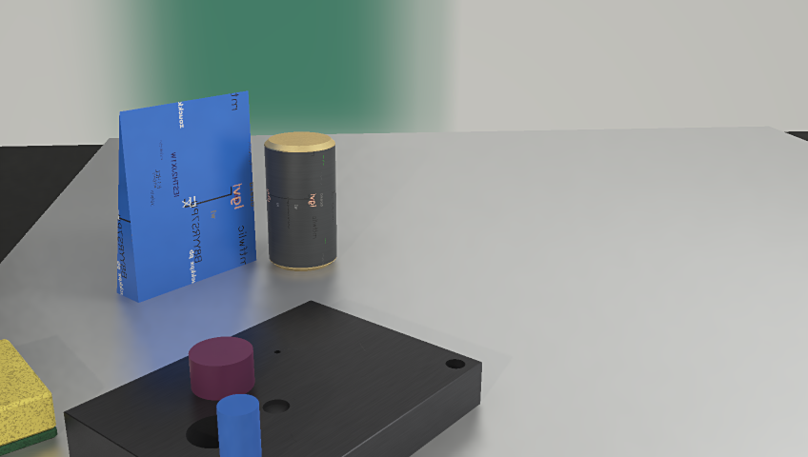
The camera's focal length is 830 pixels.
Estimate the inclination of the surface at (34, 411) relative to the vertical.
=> Approximately 0 degrees.
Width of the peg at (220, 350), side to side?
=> Approximately 39 millimeters.
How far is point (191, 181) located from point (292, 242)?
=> Approximately 108 millimeters.
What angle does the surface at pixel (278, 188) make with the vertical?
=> Approximately 0 degrees.
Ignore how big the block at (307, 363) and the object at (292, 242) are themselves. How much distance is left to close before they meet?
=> Approximately 135 millimeters.
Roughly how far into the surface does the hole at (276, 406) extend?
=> Approximately 3 millimeters.
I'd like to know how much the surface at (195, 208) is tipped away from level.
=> Approximately 90 degrees.
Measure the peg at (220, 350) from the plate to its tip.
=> Approximately 23 millimeters.
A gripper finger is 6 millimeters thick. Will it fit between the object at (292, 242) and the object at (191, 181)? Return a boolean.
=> True
